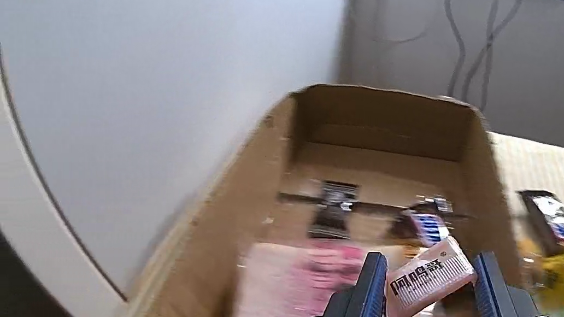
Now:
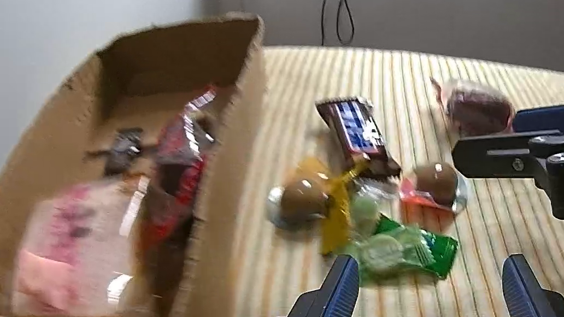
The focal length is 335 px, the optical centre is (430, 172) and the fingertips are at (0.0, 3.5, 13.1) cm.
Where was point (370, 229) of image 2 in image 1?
out of view
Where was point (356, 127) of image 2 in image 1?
[553, 216]
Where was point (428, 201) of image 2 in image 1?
out of view
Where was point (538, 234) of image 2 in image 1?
out of view
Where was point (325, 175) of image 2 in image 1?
[538, 254]
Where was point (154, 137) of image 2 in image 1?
[371, 195]
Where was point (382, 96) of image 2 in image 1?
[555, 187]
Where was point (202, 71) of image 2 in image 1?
[404, 138]
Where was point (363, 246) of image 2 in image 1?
out of view
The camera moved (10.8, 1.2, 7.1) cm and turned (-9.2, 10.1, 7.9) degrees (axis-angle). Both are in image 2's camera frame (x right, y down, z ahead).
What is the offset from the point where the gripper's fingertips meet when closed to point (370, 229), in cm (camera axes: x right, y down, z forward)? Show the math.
Match in image 1: out of view, so can't triangulate
Depth by eye ~ 17.5 cm
Right of the camera = (x - centre x) * depth / focal length = (370 - 430) * 17.5 / 335 = -3.1 cm
Down from the camera = (y - centre y) * depth / focal length = (229 - 172) * 17.5 / 335 = 3.0 cm
From the fingertips = (right, down, depth) - fingertips = (-3.1, 3.0, 17.5) - (0.0, 3.5, 13.1) = (-3.1, -0.5, 4.4) cm
Is that point where the fingertips would close? no
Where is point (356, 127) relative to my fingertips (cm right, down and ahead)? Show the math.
Match in image 1: (553, 216)
Lens distortion: too large to triangulate
Depth by eye ~ 21.1 cm
Right of the camera ~ -4.8 cm
Down from the camera ~ -2.9 cm
From the fingertips = (right, down, depth) - fingertips = (-4.8, -2.9, 21.1) - (0.0, 3.5, 13.1) = (-4.8, -6.4, 8.0) cm
Is that point where the fingertips would close? no
